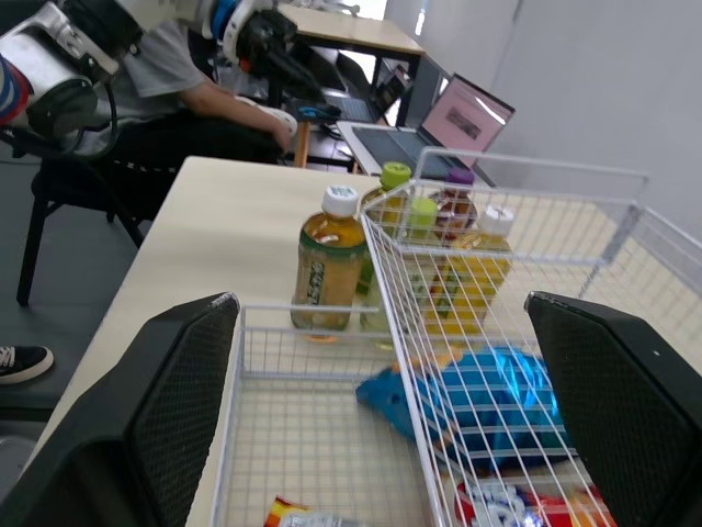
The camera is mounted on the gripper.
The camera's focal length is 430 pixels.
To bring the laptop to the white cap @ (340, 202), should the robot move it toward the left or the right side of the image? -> Left.
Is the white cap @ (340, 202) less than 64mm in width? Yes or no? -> Yes.
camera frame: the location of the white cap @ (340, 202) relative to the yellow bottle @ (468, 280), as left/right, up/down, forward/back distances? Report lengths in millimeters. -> 114mm left, 65mm up, 30mm back.
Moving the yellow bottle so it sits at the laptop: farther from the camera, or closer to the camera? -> Farther.
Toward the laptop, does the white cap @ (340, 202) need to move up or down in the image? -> Up.
